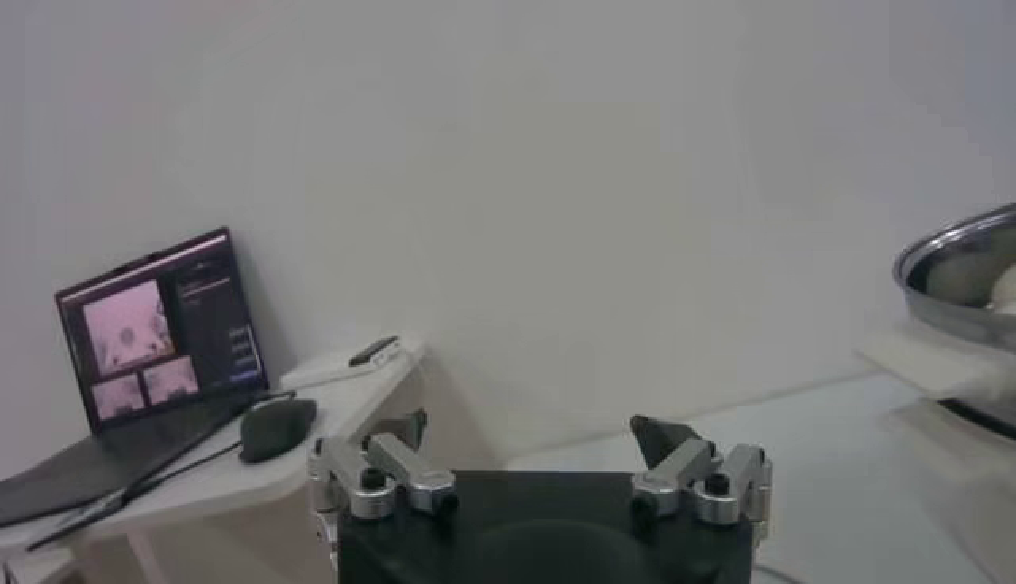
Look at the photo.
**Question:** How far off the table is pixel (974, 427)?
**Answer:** 14.9 cm

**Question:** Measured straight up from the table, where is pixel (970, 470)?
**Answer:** 13.8 cm

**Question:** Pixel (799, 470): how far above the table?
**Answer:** 0.0 cm

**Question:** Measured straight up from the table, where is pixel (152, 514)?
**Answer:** 21.5 cm

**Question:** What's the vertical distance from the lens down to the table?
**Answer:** 37.9 cm

